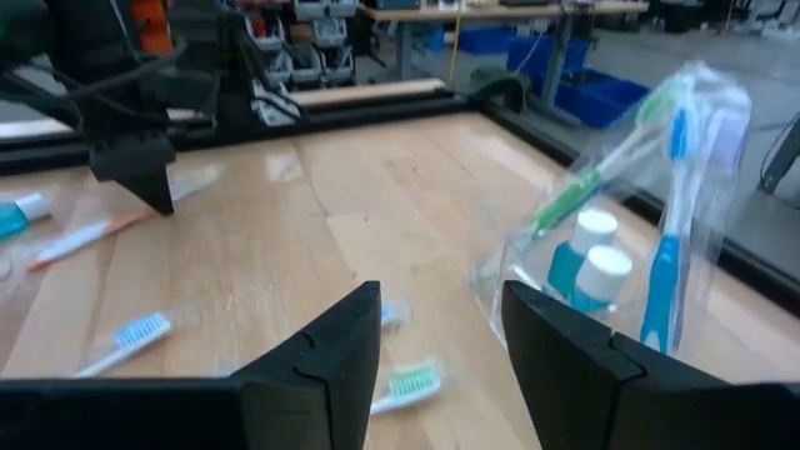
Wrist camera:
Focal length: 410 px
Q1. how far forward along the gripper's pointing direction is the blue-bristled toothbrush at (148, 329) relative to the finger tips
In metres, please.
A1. 0.132 m

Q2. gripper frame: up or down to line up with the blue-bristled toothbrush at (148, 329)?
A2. Down

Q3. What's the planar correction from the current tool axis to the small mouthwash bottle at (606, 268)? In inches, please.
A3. Right: 3.7 in and down: 1.4 in

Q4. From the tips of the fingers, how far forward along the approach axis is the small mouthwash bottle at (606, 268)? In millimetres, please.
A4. 90 mm

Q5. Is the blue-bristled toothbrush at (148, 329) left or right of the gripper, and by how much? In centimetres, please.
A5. Left: 18.2 cm

